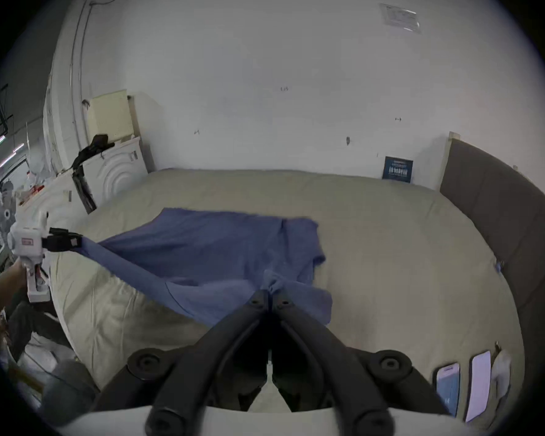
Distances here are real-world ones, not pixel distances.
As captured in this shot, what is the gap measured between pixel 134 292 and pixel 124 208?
639 mm

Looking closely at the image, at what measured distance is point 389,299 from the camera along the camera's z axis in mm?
277

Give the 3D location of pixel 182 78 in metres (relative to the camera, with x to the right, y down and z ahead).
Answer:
(-0.611, -0.938, 0.827)

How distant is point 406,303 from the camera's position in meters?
0.26

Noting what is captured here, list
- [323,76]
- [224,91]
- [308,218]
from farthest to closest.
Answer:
[224,91] → [323,76] → [308,218]

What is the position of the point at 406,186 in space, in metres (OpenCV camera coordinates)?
(0.676, -0.160, 0.704)

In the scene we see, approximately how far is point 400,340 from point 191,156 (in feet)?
4.70

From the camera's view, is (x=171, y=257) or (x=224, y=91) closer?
(x=171, y=257)

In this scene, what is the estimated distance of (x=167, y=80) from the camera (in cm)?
84.9

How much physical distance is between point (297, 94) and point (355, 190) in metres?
0.57

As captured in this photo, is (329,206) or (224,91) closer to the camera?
(329,206)

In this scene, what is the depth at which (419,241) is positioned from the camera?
387 mm

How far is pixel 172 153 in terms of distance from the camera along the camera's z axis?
1201 millimetres

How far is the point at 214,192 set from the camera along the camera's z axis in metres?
0.75

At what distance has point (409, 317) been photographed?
0.23 metres

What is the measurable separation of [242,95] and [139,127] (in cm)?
110.6

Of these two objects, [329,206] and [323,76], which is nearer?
[329,206]

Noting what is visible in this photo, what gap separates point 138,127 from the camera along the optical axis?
115.3cm

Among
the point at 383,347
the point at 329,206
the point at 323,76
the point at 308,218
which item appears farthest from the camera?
the point at 323,76

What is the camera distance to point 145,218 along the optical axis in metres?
0.60

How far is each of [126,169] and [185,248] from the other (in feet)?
3.95

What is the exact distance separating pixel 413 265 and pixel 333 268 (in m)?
0.21

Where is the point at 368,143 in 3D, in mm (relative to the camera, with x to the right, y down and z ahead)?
(503, -391, 777)
